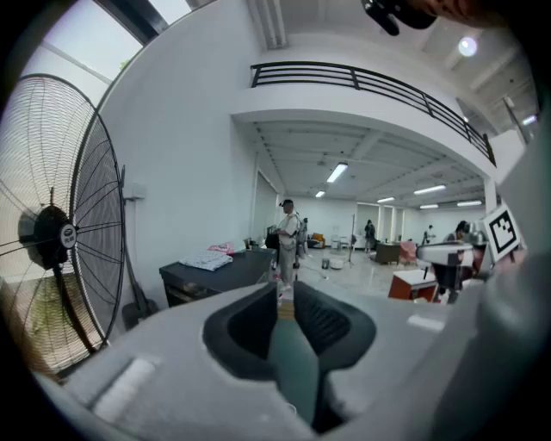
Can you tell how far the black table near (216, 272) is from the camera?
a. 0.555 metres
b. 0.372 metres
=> a. 0.555 metres
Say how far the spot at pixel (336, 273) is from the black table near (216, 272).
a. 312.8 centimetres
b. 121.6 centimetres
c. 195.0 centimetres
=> a. 312.8 centimetres
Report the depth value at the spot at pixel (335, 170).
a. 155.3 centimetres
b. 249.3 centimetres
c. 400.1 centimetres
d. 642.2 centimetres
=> b. 249.3 centimetres
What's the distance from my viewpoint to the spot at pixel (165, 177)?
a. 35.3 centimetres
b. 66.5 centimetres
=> b. 66.5 centimetres
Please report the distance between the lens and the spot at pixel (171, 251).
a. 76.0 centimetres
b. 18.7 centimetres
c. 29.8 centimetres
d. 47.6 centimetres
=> a. 76.0 centimetres
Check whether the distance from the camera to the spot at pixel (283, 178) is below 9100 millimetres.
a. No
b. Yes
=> b. Yes
